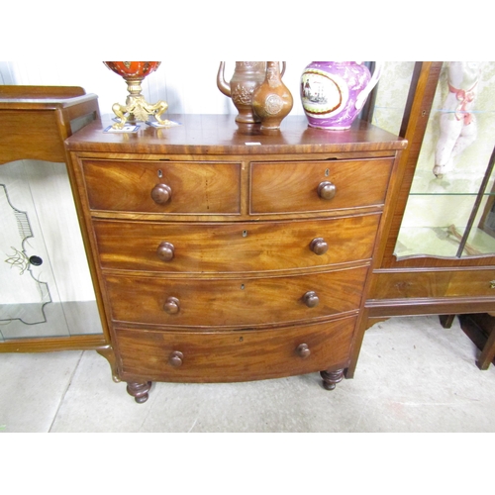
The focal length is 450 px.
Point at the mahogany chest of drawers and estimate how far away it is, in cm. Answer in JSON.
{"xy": [233, 246], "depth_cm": 146.6}
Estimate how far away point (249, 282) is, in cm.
154.4
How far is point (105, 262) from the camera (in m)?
1.500
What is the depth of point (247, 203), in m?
1.400
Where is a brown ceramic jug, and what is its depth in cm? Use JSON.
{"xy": [272, 98], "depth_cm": 144.2}
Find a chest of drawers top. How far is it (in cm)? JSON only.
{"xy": [236, 138], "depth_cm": 141.5}
